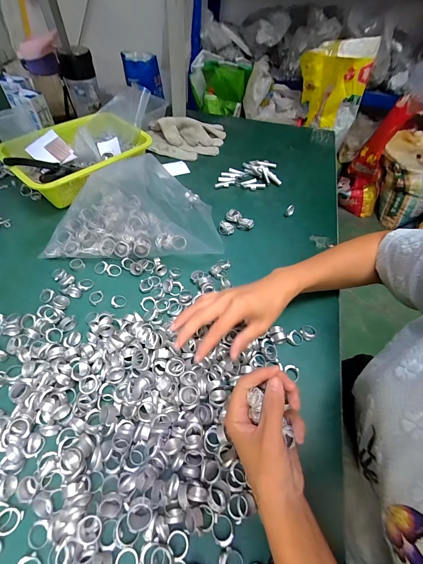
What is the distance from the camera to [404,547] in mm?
198

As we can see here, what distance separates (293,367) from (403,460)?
5.89 inches

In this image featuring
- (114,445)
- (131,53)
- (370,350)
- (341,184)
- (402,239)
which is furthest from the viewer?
(131,53)

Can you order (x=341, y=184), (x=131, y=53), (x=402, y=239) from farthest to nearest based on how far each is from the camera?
(x=131, y=53)
(x=341, y=184)
(x=402, y=239)

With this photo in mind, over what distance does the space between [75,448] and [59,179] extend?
0.428m

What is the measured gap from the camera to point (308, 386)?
0.350 m

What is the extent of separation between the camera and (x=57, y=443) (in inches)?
11.63

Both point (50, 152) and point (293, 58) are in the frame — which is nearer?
point (50, 152)

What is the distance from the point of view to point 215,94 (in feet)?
5.042

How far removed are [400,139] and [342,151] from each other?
35.6cm

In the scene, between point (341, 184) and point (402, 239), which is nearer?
point (402, 239)

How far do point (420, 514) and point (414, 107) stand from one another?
1.794m

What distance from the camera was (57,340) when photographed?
1.215 ft

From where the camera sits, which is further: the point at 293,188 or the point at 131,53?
the point at 131,53

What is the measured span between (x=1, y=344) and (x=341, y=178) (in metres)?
1.798

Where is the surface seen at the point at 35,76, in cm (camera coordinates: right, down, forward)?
(-42.1, -49.1, 63.5)

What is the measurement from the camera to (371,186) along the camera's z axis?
1639 mm

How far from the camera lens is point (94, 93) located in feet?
2.081

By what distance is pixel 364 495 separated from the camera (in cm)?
33.4

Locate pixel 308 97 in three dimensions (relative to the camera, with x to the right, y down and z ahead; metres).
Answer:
(0.506, -0.962, 1.401)

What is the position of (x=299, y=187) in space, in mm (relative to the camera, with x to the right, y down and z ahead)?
(203, -218, 619)

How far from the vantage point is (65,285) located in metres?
0.419

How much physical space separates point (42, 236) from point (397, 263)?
1.891 ft
